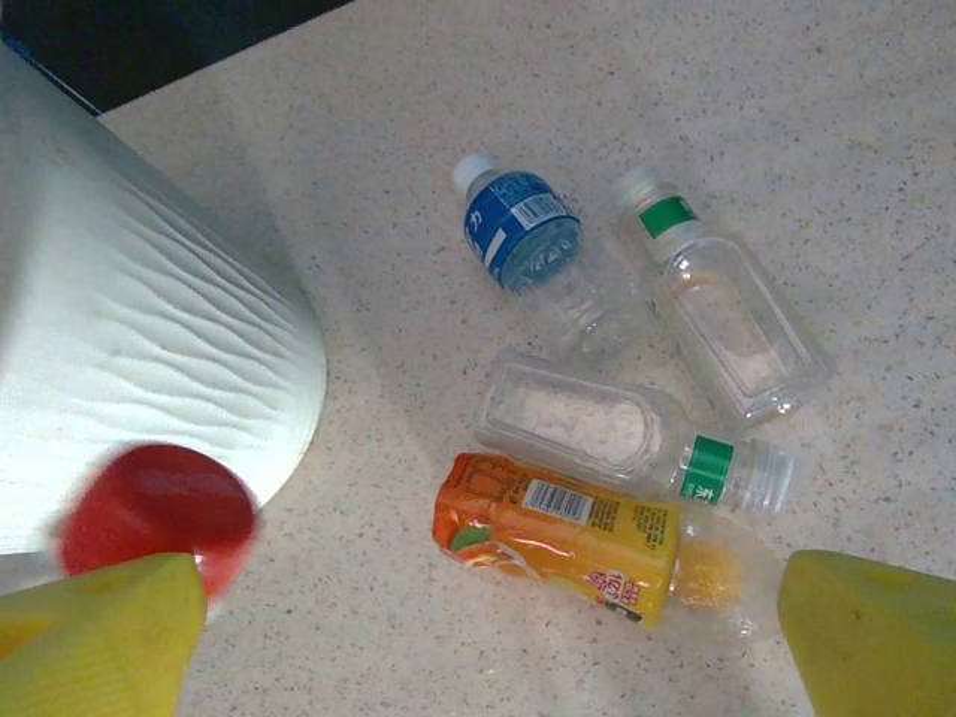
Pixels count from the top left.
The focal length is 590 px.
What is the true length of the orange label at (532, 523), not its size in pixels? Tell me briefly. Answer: The length of the orange label at (532, 523) is about 0.121 meters.
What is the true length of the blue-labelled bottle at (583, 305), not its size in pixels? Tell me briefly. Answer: The length of the blue-labelled bottle at (583, 305) is about 0.161 meters.
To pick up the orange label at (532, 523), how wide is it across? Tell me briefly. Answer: A gripper closing on the orange label at (532, 523) needs an opening of about 0.052 meters.
